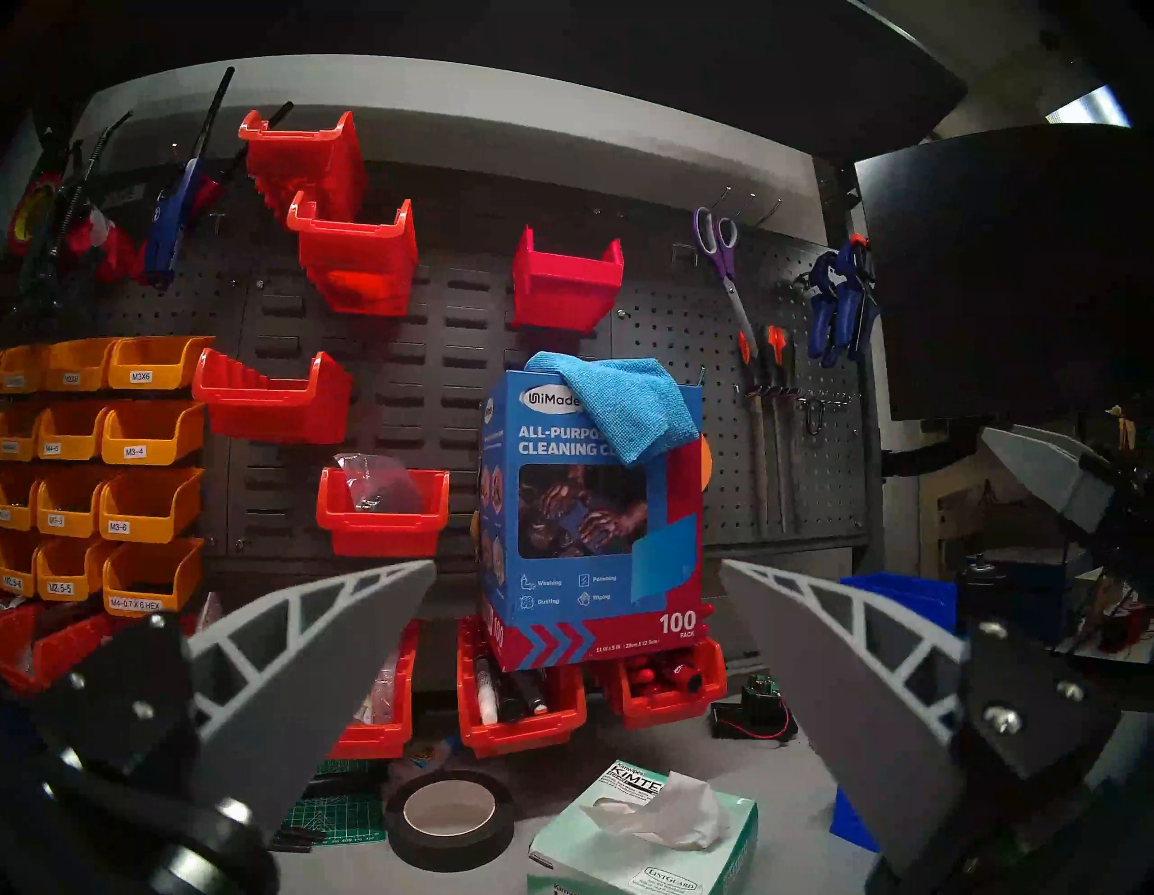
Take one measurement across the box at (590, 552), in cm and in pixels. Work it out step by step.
Real size ≈ 20.1 cm
Edges: (588, 416), (593, 660)
Size in pixels = √((593 - 588)² + (660 - 416)²) = 244 px
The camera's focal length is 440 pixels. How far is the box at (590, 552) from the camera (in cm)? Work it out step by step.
Depth = focal length × real size / size in pixels = 440 × 20.1 / 244 = 36.2 cm
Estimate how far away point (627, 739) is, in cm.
49.5
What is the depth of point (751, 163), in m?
0.835
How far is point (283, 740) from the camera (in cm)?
6.0
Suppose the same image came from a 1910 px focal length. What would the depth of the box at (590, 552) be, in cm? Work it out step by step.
Depth = focal length × real size / size in pixels = 1910 × 20.1 / 244 = 157.3 cm
